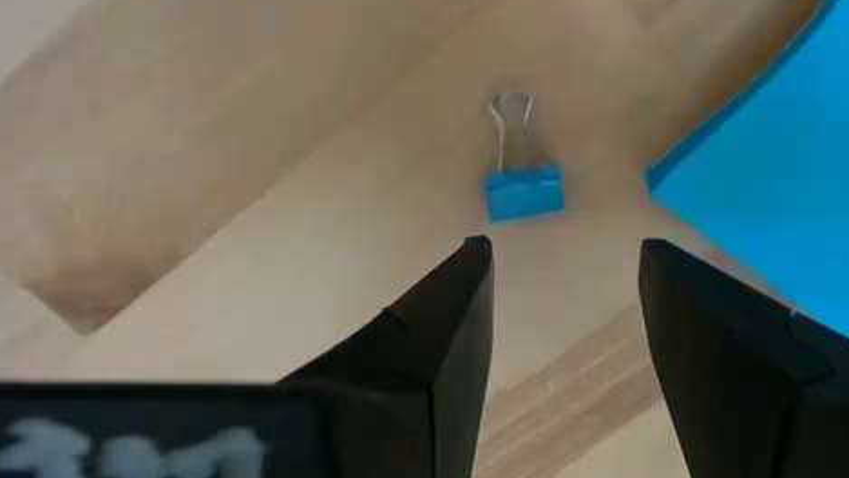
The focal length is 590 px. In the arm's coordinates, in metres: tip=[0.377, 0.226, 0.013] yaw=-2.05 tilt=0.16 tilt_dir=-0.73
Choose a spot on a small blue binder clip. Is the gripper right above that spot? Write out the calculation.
Small blue binder clip: at (525, 183)
Going straight down, the gripper lands at: (556, 234)
Gap right in the image ≈ -0.006 m
Gap up in the image ≈ 0.012 m
Image right, in the arm's axes = (cos(yaw), sin(yaw)) = (cos(-2.05), sin(-2.05)) = (-0.461, -0.887)
Image up, in the arm's axes = (-sin(yaw), cos(yaw)) = (0.887, -0.461)
Move = gap right × image right + gap up × image up = -0.006 × (-0.461, -0.887) + 0.012 × (0.887, -0.461) = (0.013, 0.000) m
New position = tip + move = (0.377, 0.226) + (0.013, 0.000) = (0.390, 0.226) m
Length of the move = √(0.013² + 0.000²) = 0.013 m
Lined up (within 0.02 m)? 0.013 < 0.02, so yes
